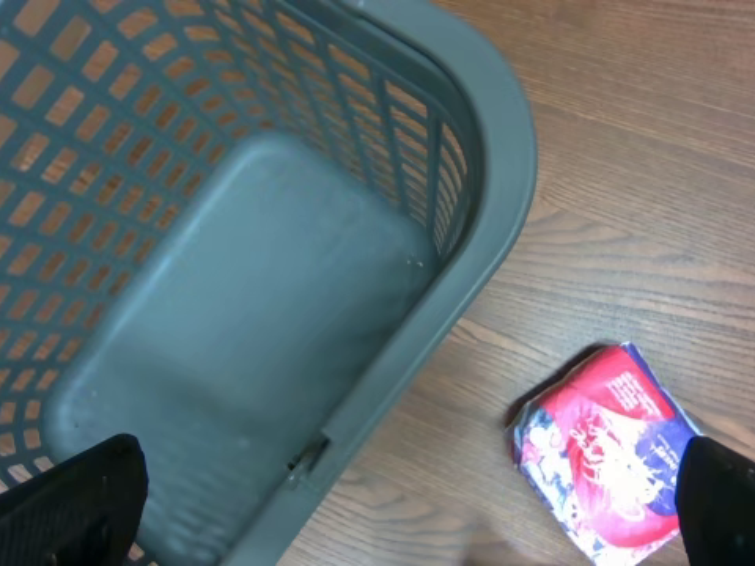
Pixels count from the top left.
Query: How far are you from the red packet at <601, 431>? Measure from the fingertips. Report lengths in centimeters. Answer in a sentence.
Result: The distance from the fingertips to the red packet at <601, 431> is 32.8 cm.
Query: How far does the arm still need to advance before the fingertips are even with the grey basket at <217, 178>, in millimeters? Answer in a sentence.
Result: In the gripper's forward direction, the gap from the tips to the grey basket at <217, 178> measures 395 mm.
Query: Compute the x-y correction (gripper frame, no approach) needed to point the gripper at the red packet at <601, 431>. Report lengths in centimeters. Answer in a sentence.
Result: The alignment correction needed for the red packet at <601, 431> in the tool frame is 14.8 cm right and 19.2 cm down.
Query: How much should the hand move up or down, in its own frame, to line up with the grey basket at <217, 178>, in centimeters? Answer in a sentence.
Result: The up/down offset of the grey basket at <217, 178> from the tool axis, in the tool frame, is 4.7 cm down.
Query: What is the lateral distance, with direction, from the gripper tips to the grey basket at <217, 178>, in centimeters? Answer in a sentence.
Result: In the left-right direction, the grey basket at <217, 178> is displaced from the claw by 17.1 cm left.
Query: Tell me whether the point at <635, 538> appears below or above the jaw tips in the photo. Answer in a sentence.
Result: The point at <635, 538> appears below the jaw tips in the photo.
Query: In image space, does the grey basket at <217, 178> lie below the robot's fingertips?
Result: No.
